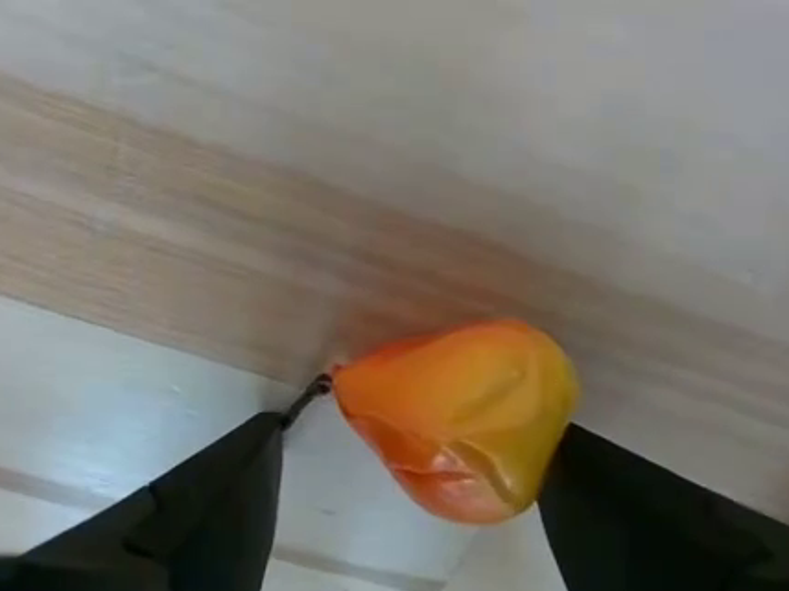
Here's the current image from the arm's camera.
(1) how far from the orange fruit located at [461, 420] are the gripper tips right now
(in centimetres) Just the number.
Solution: 2.5
